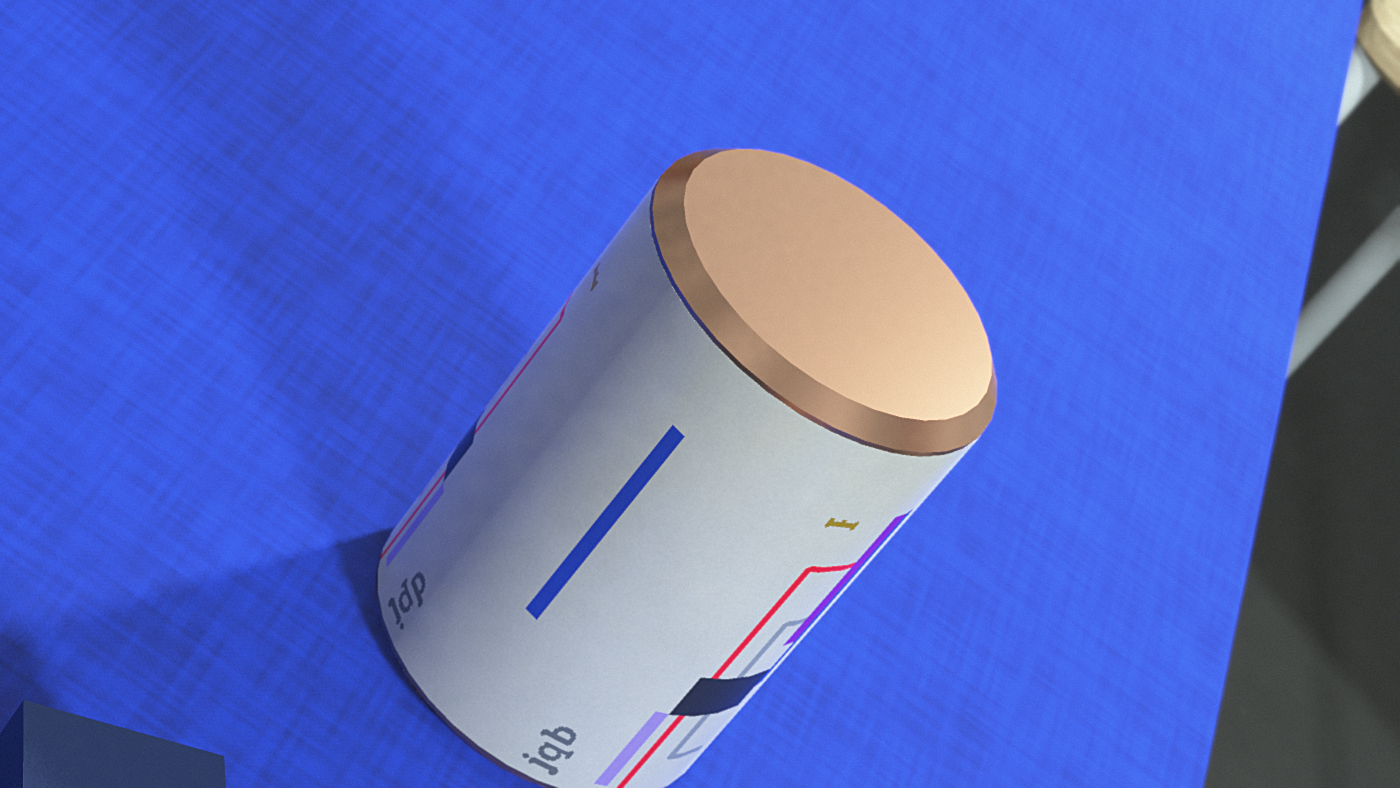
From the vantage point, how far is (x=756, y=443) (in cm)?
57.9

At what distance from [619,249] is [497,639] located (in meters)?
0.076

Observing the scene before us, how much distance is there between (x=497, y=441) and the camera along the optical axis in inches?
24.27

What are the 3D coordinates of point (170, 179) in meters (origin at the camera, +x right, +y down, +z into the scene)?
(-0.111, -0.045, 0.704)

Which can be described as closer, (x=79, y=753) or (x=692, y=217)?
(x=79, y=753)

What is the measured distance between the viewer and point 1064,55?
985mm

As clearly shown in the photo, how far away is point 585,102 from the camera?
0.818 m

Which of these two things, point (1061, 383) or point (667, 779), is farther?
point (1061, 383)

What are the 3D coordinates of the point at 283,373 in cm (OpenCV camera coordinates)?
(-8.4, -0.4, 68.0)

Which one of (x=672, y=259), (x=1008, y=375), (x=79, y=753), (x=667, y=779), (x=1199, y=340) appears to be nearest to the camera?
(x=79, y=753)

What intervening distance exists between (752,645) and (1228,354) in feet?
1.089

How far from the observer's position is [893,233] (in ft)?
2.050

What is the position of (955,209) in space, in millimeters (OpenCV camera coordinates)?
(67, -48, 884)

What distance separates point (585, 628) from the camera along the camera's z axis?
608 millimetres

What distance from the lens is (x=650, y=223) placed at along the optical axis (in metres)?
0.590

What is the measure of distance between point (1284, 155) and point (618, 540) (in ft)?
1.565

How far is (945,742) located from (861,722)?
23 mm

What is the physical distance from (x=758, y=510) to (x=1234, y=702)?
185.2 centimetres

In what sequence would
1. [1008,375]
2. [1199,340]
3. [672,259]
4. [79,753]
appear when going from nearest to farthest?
[79,753], [672,259], [1008,375], [1199,340]

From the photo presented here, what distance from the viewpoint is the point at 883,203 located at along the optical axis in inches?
34.05

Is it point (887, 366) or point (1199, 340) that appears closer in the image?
point (887, 366)

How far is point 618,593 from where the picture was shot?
1.976 feet

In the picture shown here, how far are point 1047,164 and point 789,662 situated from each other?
0.871 feet
